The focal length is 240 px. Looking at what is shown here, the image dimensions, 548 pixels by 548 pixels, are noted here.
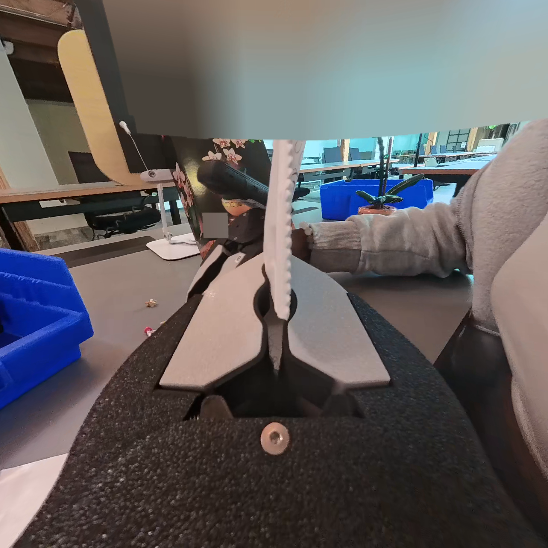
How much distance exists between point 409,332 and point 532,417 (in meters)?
0.108

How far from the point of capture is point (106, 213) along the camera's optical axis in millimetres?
2002

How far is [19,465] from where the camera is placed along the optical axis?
0.158 meters

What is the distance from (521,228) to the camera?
0.226m

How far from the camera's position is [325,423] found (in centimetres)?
5.2

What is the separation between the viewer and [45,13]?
3.948m

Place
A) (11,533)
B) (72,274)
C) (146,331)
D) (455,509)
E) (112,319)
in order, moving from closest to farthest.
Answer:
1. (455,509)
2. (11,533)
3. (146,331)
4. (112,319)
5. (72,274)

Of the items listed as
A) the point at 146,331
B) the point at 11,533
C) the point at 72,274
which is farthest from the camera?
the point at 72,274

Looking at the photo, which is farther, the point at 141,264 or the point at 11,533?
the point at 141,264

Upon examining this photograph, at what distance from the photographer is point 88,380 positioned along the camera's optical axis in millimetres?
219

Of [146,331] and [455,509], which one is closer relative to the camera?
[455,509]

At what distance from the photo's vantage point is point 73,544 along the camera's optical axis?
1.52 inches

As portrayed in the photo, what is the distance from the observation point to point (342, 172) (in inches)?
121.88

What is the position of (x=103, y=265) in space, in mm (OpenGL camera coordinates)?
(-335, 18, -475)

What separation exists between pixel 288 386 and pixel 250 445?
167 millimetres

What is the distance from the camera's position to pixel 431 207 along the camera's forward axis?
1.135ft

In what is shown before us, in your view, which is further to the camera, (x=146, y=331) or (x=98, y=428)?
(x=146, y=331)

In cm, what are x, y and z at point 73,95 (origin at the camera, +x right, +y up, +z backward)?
(-32.0, 28.5, -38.3)

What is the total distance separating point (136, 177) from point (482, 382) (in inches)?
21.95

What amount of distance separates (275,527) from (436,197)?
1.545 m

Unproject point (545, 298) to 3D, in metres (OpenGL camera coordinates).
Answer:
(0.186, -0.017, -0.165)

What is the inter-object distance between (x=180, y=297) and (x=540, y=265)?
375 millimetres

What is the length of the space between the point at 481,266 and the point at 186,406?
1.076 feet
